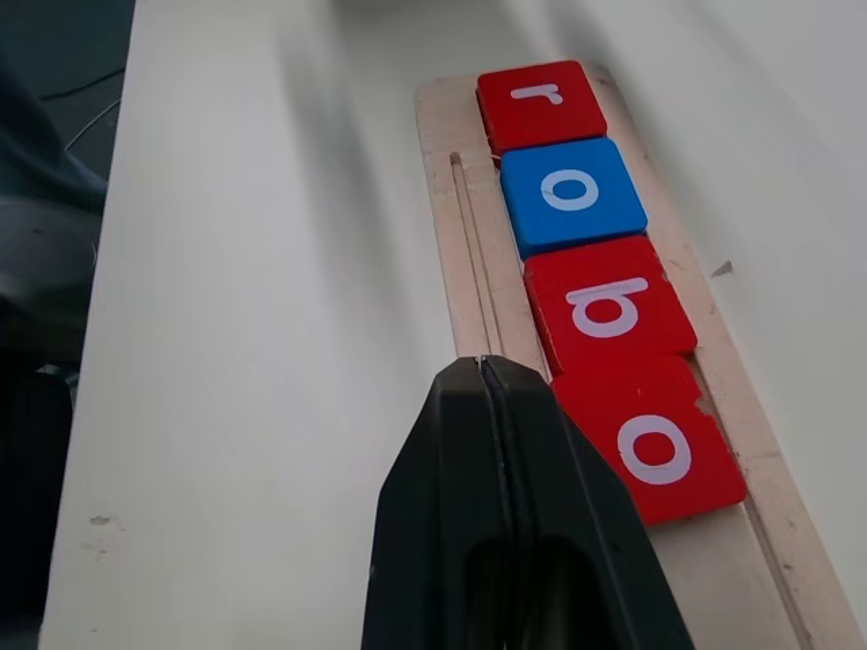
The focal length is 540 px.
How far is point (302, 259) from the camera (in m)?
0.146
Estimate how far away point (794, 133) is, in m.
0.156
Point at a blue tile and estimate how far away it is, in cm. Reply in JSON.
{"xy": [571, 195], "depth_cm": 13.0}
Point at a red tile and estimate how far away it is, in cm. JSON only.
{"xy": [537, 104], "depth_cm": 14.5}
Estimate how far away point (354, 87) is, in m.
0.177
